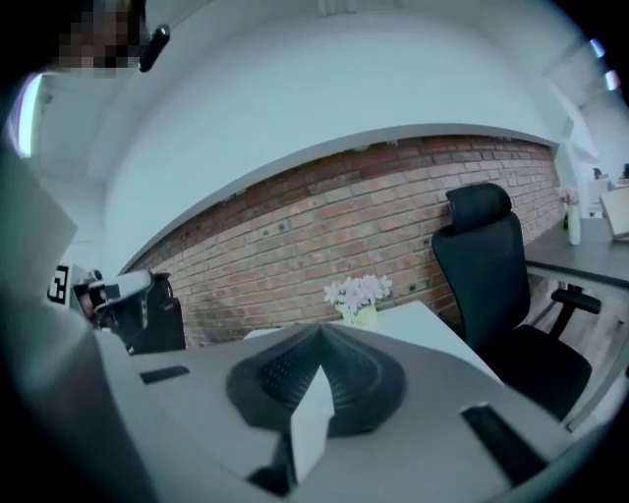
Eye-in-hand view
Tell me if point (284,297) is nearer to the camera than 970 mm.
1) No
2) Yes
2
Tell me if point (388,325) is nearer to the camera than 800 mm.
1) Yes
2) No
1
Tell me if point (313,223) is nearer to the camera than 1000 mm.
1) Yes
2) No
1
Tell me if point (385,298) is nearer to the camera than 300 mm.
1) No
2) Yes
1
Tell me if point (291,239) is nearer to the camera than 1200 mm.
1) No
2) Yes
2
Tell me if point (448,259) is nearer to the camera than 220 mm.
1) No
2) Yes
1
